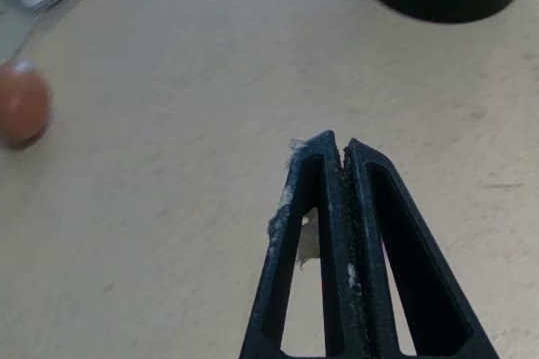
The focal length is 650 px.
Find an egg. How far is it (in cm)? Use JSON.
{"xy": [15, 90], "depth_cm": 42.6}
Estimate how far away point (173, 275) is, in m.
0.387
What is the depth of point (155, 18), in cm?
51.8
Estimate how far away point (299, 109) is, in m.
0.460
